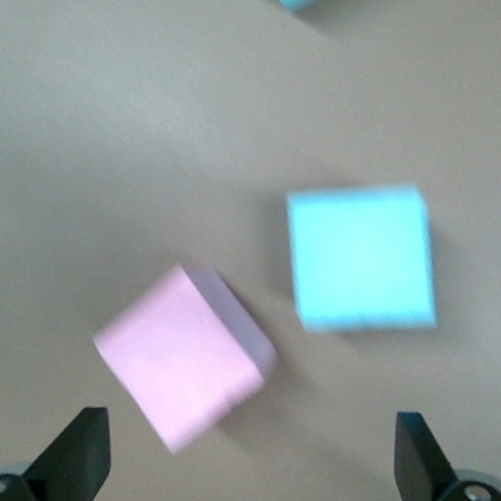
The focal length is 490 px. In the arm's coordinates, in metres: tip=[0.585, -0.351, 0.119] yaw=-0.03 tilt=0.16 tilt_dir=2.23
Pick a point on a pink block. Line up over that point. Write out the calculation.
Pink block: at (183, 355)
Where the gripper would land: (288, 364)
Error right in the image ≈ -0.045 m
Error up in the image ≈ 0.016 m
Image right, in the arm's axes = (cos(yaw), sin(yaw)) = (cos(-0.03), sin(-0.03)) = (1.000, -0.030)
Image up, in the arm's axes = (-sin(yaw), cos(yaw)) = (0.030, 1.000)
Move = error right · image right + error up · image up = -0.045 · (1.000, -0.030) + 0.016 · (0.030, 1.000) = (-0.045, 0.017) m
New position = tip + move = (0.585, -0.351) + (-0.045, 0.017) = (0.540, -0.334) m
Length of the move = √((-0.045)² + 0.017²) = 0.048 m
Lined up before the move (within 0.02 m)? 0.048 ≥ 0.02, so no
